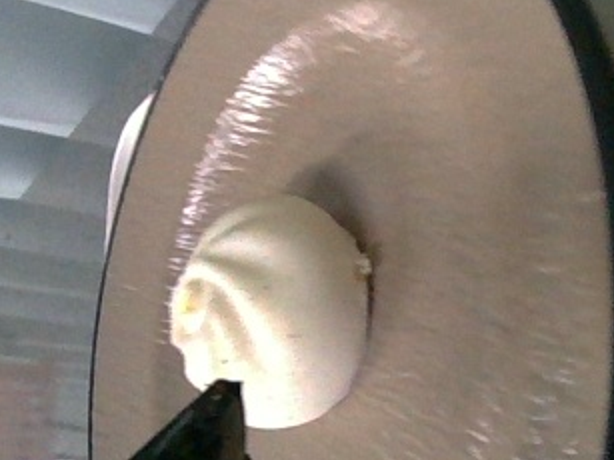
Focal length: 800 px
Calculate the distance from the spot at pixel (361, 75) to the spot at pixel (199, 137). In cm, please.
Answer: ~7.6 centimeters
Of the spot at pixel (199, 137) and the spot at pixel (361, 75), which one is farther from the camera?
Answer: the spot at pixel (199, 137)
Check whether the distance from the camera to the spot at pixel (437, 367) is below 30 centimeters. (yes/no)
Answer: yes
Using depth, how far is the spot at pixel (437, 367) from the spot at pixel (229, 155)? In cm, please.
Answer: ~10.9 centimeters
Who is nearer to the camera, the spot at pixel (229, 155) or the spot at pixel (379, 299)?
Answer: the spot at pixel (379, 299)
